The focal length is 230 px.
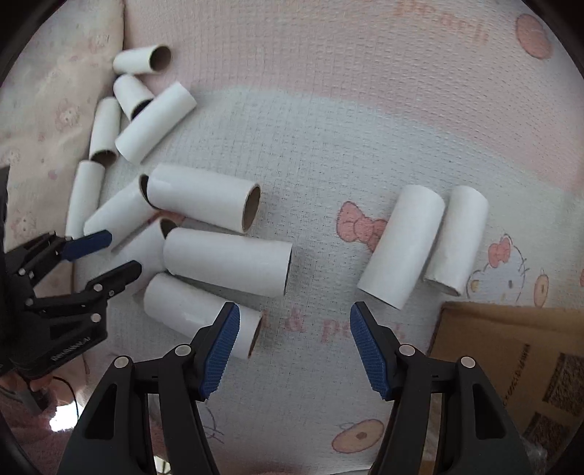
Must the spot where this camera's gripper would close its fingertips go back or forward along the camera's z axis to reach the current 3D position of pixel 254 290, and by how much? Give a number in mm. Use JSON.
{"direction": "forward", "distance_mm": 34}

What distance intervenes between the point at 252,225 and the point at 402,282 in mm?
125

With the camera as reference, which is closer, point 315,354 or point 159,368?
point 159,368

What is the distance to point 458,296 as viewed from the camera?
0.144 metres

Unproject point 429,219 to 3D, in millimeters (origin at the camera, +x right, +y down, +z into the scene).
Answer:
(105, -21, 146)

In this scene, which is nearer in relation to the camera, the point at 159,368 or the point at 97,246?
the point at 159,368

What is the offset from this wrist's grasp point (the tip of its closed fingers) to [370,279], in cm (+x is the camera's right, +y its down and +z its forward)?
(5.5, -1.4, 2.3)

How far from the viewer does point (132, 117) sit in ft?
0.574

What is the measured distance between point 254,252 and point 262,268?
0.043 ft

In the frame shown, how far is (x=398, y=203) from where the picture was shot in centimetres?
15.6

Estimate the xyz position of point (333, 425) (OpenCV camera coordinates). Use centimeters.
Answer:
(4.2, 17.7, 16.9)

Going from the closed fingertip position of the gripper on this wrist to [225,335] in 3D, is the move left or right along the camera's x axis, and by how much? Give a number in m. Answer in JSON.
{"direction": "left", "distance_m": 0.031}

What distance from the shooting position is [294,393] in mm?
177

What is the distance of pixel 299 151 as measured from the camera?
0.181m

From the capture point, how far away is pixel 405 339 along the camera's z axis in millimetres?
169

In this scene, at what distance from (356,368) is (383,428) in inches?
3.50

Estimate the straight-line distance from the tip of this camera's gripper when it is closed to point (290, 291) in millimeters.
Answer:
52

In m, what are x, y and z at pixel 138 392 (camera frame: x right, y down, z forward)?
(-0.056, 0.054, 0.055)

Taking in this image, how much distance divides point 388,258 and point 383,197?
5.5cm

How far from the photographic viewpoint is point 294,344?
18.0 centimetres

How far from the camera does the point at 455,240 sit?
142 millimetres

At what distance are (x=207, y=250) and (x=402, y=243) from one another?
0.482 feet

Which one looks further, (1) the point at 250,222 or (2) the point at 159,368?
(1) the point at 250,222

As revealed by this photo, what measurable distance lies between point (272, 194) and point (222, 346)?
129 mm

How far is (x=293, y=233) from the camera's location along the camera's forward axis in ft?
0.594
